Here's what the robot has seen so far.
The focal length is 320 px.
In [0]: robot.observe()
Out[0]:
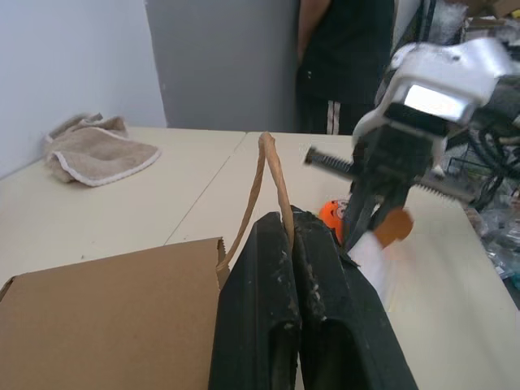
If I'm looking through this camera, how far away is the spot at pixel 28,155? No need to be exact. 28in.
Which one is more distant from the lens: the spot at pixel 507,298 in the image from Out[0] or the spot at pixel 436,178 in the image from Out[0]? The spot at pixel 507,298 in the image from Out[0] is deeper.
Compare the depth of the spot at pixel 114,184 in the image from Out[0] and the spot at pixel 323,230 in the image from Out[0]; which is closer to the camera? The spot at pixel 323,230 in the image from Out[0].
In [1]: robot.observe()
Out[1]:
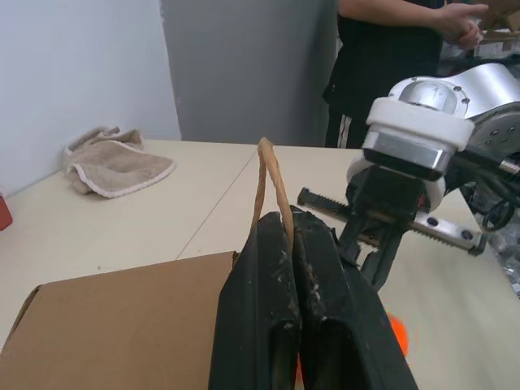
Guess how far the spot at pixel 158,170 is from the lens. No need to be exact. The camera is 28in from the spot at pixel 158,170.
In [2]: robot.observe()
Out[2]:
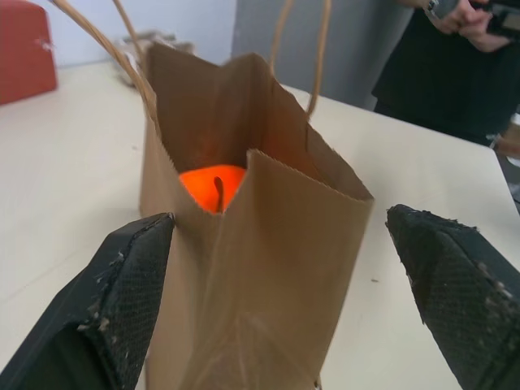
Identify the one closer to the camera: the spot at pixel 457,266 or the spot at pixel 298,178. Pretty sure it's the spot at pixel 457,266.
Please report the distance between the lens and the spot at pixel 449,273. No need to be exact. It's about 3in away.
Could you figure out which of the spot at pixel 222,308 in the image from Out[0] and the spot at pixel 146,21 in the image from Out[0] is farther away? The spot at pixel 146,21 in the image from Out[0] is further.
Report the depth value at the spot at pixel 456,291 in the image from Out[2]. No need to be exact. Somewhere near 3in.
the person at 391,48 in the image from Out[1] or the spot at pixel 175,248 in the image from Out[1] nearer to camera the spot at pixel 175,248 in the image from Out[1]
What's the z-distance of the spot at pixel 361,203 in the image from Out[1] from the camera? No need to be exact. Around 8in.
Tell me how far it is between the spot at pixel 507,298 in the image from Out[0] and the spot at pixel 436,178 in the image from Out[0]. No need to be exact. Approximately 9in.
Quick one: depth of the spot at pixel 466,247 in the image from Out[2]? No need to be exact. The camera is 3in from the spot at pixel 466,247 in the image from Out[2].
